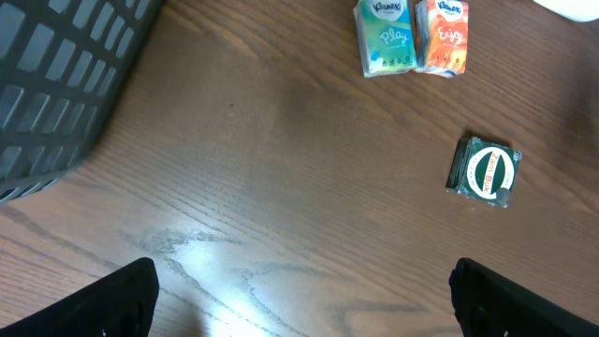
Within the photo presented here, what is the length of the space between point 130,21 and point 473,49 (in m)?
0.350

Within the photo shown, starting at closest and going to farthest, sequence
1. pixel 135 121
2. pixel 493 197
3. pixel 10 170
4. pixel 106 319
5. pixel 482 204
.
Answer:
1. pixel 106 319
2. pixel 10 170
3. pixel 135 121
4. pixel 493 197
5. pixel 482 204

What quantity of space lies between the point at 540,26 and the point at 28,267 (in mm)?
613

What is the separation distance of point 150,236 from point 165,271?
0.039 m

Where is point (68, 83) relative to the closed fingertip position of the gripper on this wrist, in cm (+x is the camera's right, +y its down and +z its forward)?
(-15.6, -9.1, 10.7)

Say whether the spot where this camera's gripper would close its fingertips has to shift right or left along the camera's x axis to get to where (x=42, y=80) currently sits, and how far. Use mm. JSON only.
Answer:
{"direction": "left", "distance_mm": 152}

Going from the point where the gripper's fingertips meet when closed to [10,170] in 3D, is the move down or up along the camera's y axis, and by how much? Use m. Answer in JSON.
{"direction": "up", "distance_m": 0.033}

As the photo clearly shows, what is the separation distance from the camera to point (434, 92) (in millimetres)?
340

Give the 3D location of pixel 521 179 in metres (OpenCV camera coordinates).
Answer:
(0.259, 0.012, 0.355)

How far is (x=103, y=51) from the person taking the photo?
226 millimetres

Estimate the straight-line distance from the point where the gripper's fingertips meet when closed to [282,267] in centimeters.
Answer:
24.3

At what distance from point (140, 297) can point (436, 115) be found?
337 mm

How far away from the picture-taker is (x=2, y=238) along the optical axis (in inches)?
11.58

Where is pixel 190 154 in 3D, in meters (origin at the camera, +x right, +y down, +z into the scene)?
(-0.115, -0.015, 0.312)

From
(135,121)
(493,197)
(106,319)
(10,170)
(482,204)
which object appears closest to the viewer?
(106,319)

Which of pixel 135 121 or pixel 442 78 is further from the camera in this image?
pixel 442 78

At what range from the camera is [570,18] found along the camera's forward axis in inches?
13.92

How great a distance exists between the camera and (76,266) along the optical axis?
302mm

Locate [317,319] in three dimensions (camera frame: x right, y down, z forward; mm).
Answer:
(17, 165, 333)

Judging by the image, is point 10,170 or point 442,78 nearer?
point 10,170

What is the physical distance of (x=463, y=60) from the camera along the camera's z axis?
311 mm

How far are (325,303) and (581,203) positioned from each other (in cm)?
33.3

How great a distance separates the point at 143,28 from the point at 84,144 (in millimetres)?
120

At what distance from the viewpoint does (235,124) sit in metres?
0.316

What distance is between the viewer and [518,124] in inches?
13.89

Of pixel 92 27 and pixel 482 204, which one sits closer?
pixel 92 27

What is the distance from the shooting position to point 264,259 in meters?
0.324
